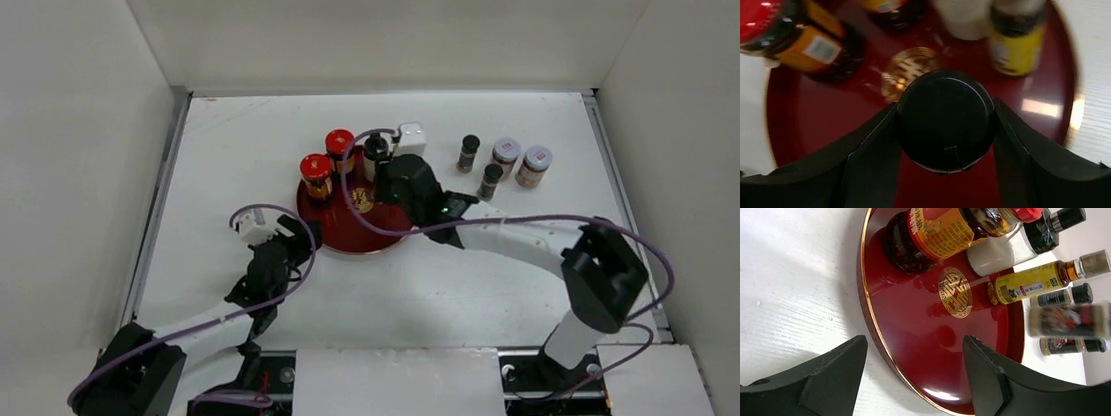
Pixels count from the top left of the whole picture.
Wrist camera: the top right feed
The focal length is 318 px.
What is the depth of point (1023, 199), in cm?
7.9
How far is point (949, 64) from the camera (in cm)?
31.3
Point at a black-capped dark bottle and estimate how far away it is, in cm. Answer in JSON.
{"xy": [944, 117], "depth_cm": 12.4}
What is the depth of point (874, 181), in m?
0.096
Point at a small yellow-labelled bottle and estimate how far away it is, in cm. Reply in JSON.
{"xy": [1017, 29], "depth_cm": 19.5}
